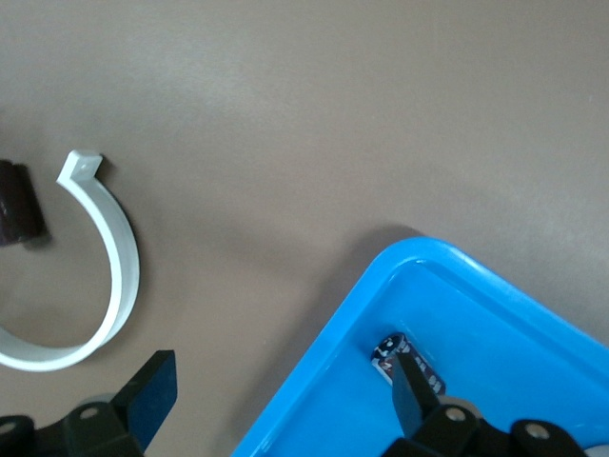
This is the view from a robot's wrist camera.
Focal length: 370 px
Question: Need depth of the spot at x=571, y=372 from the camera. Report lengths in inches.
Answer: approximately 10.0 in

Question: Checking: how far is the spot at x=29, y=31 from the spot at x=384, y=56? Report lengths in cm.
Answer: approximately 25.5 cm

